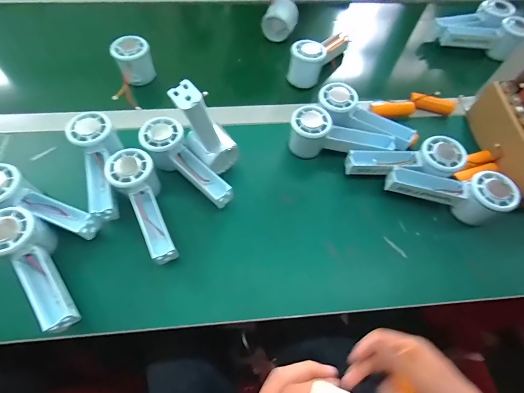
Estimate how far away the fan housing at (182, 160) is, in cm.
40.8
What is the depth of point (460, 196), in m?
0.379
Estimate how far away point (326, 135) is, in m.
0.410
